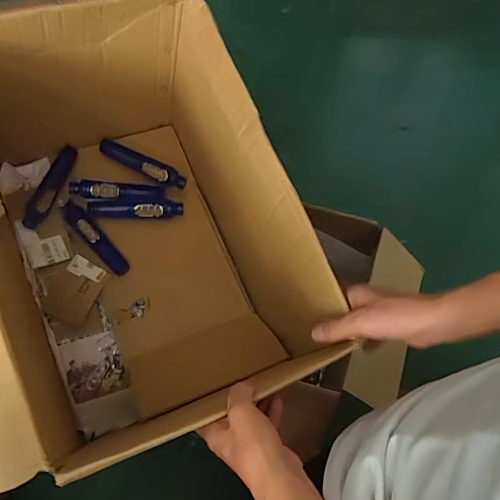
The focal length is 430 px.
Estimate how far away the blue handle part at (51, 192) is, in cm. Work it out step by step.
Opposite edges: (72, 146), (27, 228)
Physical size ≈ 17.3 cm
Size in the image = sqrt((72 - 27)^2 + (228 - 146)^2) = 94 px
Depth = focal length * physical size / size in the image = 430 * 17.3 / 94 = 79.1 cm
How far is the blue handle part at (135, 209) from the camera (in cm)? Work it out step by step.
Opposite edges: (86, 207), (183, 209)
Physical size ≈ 18.1 cm
Size in the image = sqrt((183 - 86)^2 + (209 - 207)^2) = 97 px
Depth = focal length * physical size / size in the image = 430 * 18.1 / 97 = 80.2 cm
